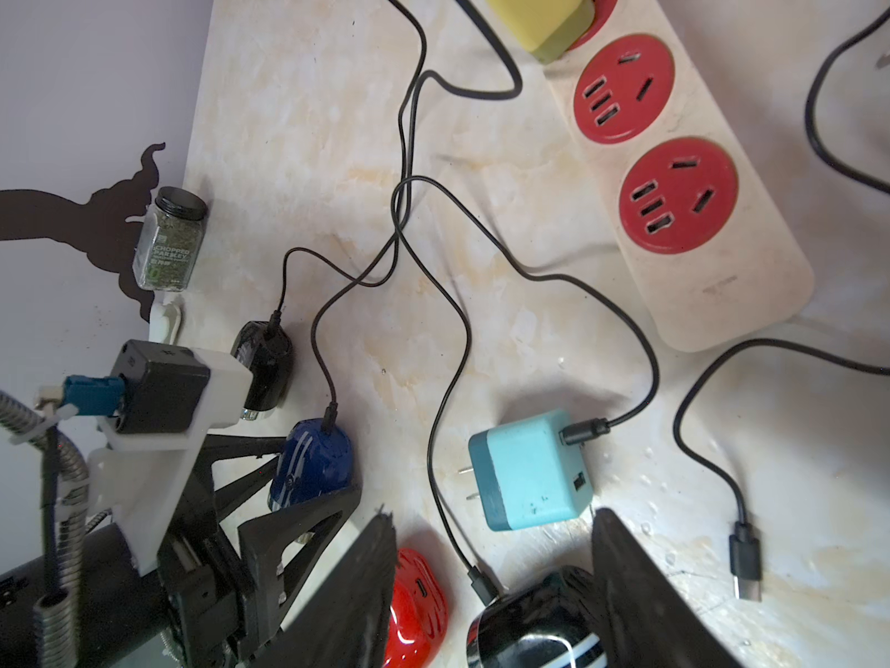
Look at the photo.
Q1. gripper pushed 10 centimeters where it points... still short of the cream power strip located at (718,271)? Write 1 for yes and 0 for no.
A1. 0

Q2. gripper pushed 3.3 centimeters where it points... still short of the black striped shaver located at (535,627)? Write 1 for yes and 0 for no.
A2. 0

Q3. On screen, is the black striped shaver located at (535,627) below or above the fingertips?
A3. below

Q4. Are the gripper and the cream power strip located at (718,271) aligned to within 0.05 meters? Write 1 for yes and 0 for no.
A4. 0

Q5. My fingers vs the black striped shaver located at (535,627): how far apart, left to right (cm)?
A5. 1.7 centimeters right

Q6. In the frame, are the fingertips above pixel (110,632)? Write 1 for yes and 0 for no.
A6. 1

